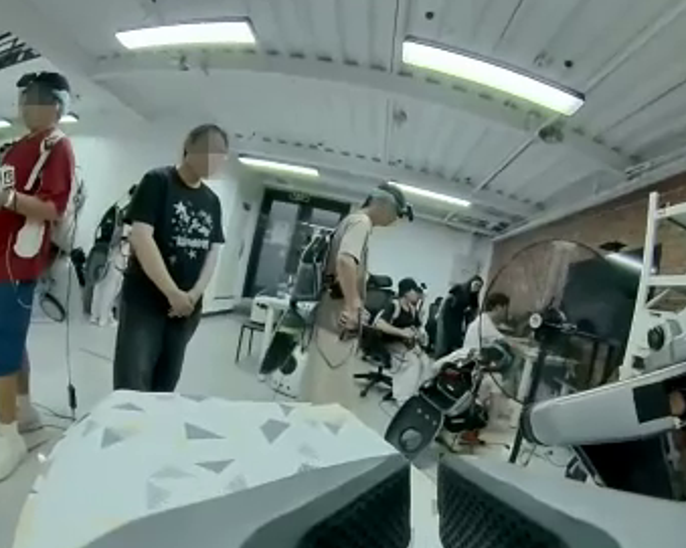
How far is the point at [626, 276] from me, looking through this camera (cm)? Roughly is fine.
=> 183 cm
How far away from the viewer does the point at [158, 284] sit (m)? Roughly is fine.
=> 1.27 m
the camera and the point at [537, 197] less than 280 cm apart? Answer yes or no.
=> No
